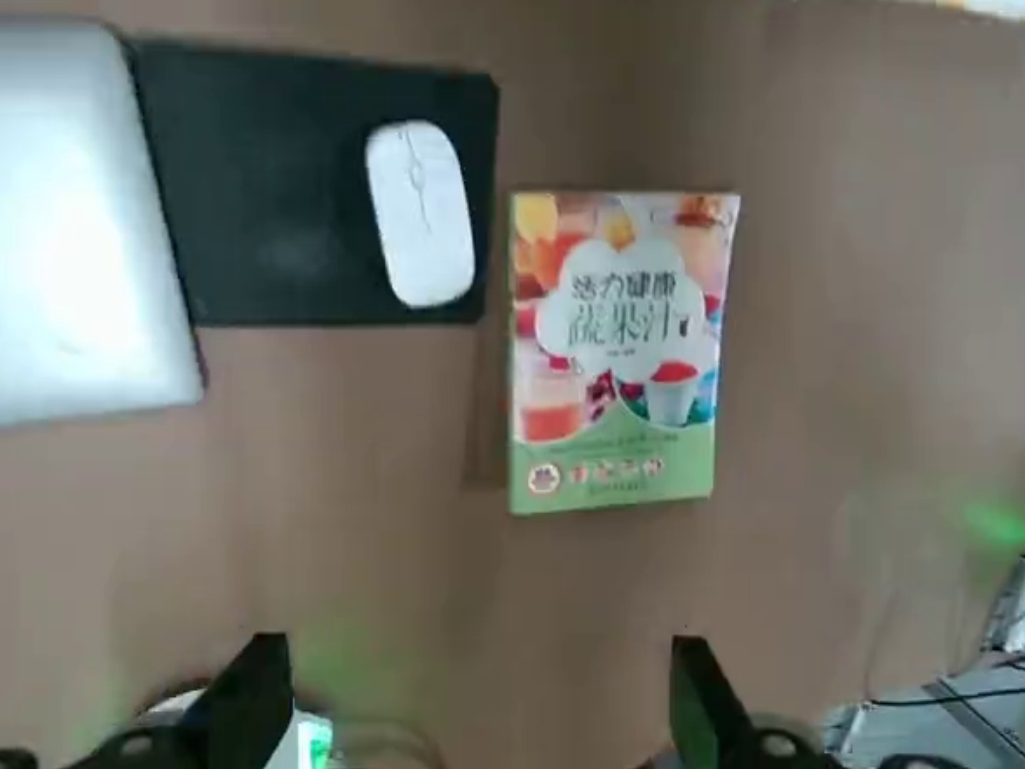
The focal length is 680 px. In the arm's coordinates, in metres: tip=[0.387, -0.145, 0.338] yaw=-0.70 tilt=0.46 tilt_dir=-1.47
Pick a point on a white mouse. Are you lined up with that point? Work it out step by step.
White mouse: at (415, 175)
Where the gripper would land: (343, 299)
Offset right in the picture ≈ 0.051 m
Offset up in the picture ≈ 0.078 m
Picture right, in the arm's axes = (cos(yaw), sin(yaw)) = (cos(-0.70), sin(-0.70)) = (0.765, -0.644)
Picture up, in the arm's axes = (-sin(yaw), cos(yaw)) = (0.644, 0.765)
Move = offset right × picture right + offset up × picture up = 0.051 × (0.765, -0.644) + 0.078 × (0.644, 0.765) = (0.089, 0.027) m
Goal = tip + move = (0.387, -0.145) + (0.089, 0.027) = (0.476, -0.118) m
Distance to move = √(0.089² + 0.027²) = 0.093 m
Lined up (within 0.02 m)? 0.093 ≥ 0.02, so no
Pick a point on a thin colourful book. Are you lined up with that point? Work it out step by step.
Thin colourful book: at (616, 271)
Where the gripper would land: (343, 299)
Offset right in the picture ≈ 0.194 m
Offset up in the picture ≈ 0.005 m
Picture right, in the arm's axes = (cos(yaw), sin(yaw)) = (cos(-0.70), sin(-0.70)) = (0.765, -0.644)
Picture up, in the arm's axes = (-sin(yaw), cos(yaw)) = (0.644, 0.765)
Move = offset right × picture right + offset up × picture up = 0.194 × (0.765, -0.644) + 0.005 × (0.644, 0.765) = (0.152, -0.121) m
Goal = tip + move = (0.387, -0.145) + (0.152, -0.121) = (0.539, -0.266) m
Distance to move = √(0.152² + (-0.121)²) = 0.194 m
Lined up (within 0.02 m)? 0.194 ≥ 0.02, so no
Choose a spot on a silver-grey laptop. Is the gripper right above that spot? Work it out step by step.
Silver-grey laptop: at (74, 318)
Where the gripper would land: (343, 299)
Offset right in the picture ≈ -0.158 m
Offset up in the picture ≈ 0.006 m (as if seen from straight overhead; perspective puts the point's pixel below the landing spot)
Picture right, in the arm's axes = (cos(yaw), sin(yaw)) = (cos(-0.70), sin(-0.70)) = (0.765, -0.644)
Picture up, in the arm's axes = (-sin(yaw), cos(yaw)) = (0.644, 0.765)
Move = offset right × picture right + offset up × picture up = -0.158 × (0.765, -0.644) + 0.006 × (0.644, 0.765) = (-0.117, 0.106) m
Goal = tip + move = (0.387, -0.145) + (-0.117, 0.106) = (0.270, -0.039) m
Distance to move = √((-0.117)² + 0.106²) = 0.158 m
Lined up (within 0.02 m)? 0.158 ≥ 0.02, so no
